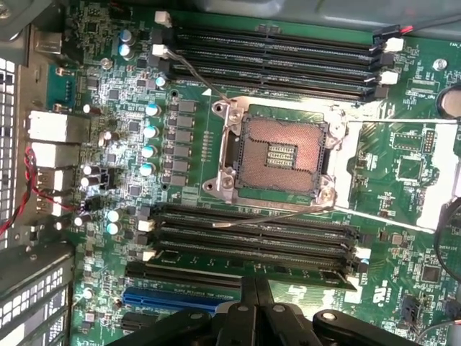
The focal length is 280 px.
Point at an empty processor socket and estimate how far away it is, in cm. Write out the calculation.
Location: (281, 155)
Edge pixels: (239, 151), (322, 160)
Span in the image = √((322 - 239)² + (160 - 151)²) = 83 px
Actual span ≈ 5.9 cm
Distance from the camera = focal length · actual span / span in the image = 280 · 5.9 / 83 = 19.9 cm
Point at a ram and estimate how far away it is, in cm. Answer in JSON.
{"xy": [310, 274], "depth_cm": 19.3}
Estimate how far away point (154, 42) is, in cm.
19.3
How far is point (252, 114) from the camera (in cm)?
19.8
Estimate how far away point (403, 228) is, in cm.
20.4
